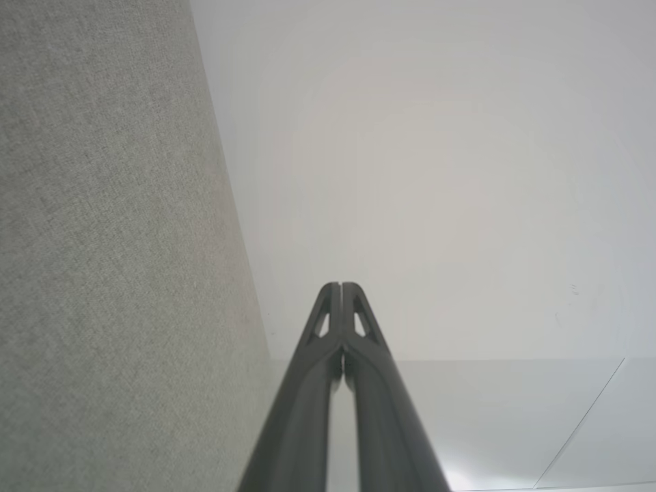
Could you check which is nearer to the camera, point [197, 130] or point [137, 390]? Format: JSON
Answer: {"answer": "point [137, 390]"}
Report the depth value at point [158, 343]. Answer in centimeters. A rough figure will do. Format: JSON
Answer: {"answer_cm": 24}
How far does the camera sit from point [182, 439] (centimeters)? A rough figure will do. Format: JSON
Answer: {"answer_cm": 27}
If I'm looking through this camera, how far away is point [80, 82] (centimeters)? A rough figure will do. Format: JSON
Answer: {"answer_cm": 17}
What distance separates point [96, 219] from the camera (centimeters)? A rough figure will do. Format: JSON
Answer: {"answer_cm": 18}
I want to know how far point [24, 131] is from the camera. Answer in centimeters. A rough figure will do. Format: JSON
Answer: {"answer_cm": 14}
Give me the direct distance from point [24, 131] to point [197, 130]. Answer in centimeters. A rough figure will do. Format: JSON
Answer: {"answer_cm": 17}
